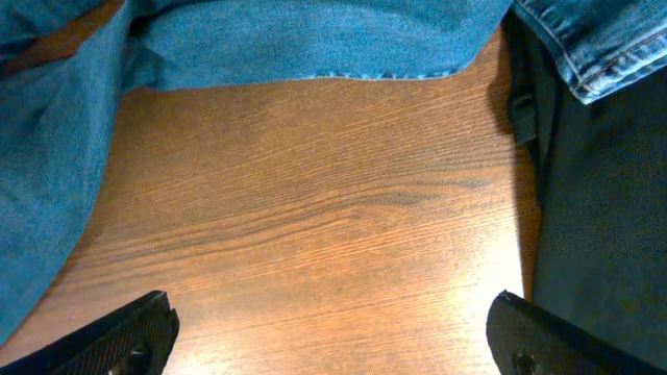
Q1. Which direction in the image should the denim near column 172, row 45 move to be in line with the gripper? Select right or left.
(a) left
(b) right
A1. (b) right

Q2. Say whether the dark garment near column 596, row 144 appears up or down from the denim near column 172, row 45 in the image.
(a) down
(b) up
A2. (a) down

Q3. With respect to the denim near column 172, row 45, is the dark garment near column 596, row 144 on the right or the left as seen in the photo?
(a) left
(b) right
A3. (b) right

